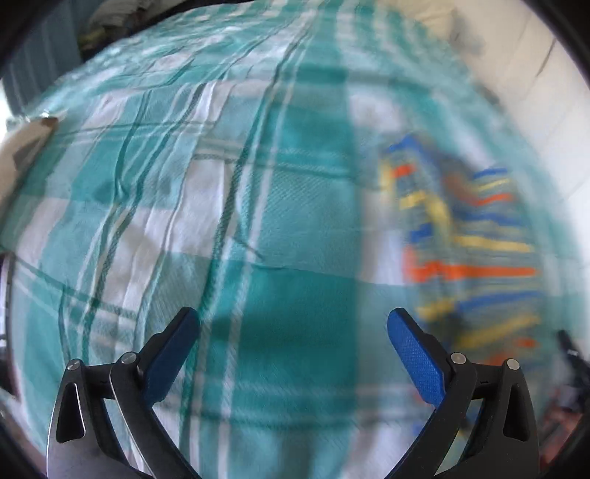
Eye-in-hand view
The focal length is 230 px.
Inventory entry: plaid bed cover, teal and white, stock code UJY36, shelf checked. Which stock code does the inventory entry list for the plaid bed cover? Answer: UJY36
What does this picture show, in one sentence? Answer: A gripper with two dark fingers hovers above a teal and white plaid cover, with a multicoloured striped cloth lying on it.
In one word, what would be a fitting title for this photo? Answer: Bedding
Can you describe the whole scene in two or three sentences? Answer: A large teal, white and dark plaid cover fills most of the view, spread out beneath the two black fingers of a gripper. On the right lies a bunched piece of fabric with blue, yellow and orange stripes, somewhat blurred. A pale wall is visible at the upper right.
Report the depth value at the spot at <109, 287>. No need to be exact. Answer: 4 inches
